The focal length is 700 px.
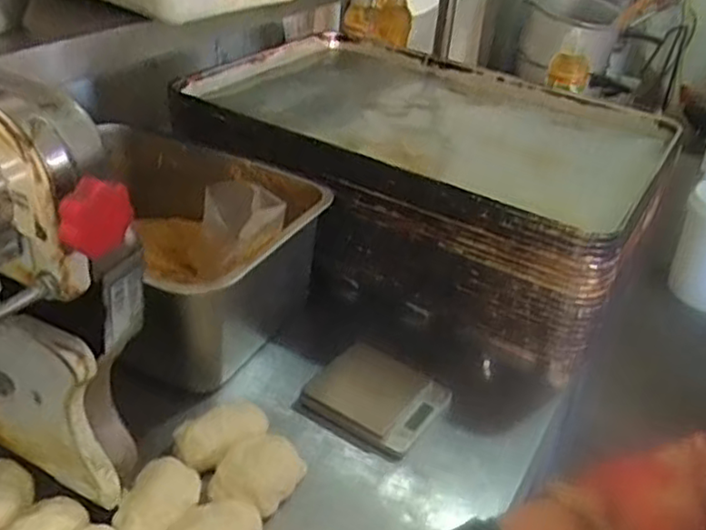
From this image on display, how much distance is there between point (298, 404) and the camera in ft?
2.354

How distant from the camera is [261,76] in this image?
104.6cm

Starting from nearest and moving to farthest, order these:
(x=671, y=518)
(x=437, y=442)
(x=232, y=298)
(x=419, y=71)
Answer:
(x=671, y=518) < (x=437, y=442) < (x=232, y=298) < (x=419, y=71)

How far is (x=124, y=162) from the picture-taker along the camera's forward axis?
902mm

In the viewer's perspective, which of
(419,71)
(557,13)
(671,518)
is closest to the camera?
(671,518)

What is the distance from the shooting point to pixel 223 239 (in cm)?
61.0

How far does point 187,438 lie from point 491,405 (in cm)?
40.2

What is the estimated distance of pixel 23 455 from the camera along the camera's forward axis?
1.998 feet

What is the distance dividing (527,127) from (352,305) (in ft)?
1.220

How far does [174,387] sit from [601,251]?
458mm

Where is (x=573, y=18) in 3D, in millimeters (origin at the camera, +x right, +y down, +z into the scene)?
(772, -861, 2417)

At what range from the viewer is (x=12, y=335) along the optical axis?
51.8 cm

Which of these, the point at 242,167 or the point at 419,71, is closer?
the point at 242,167

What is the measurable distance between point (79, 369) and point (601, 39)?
100.29 inches

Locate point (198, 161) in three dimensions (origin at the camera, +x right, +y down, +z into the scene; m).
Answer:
(-0.188, -0.127, 0.869)

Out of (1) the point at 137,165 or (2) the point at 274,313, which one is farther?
(1) the point at 137,165

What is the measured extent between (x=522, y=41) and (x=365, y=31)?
1244 millimetres

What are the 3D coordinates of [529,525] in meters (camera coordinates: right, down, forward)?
(0.094, 0.138, 0.369)

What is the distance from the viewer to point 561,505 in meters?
0.368

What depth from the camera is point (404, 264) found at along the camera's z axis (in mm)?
831

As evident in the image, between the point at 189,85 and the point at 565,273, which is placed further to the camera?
the point at 189,85

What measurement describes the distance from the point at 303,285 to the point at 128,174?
293 mm

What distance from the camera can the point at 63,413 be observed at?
53.9 cm
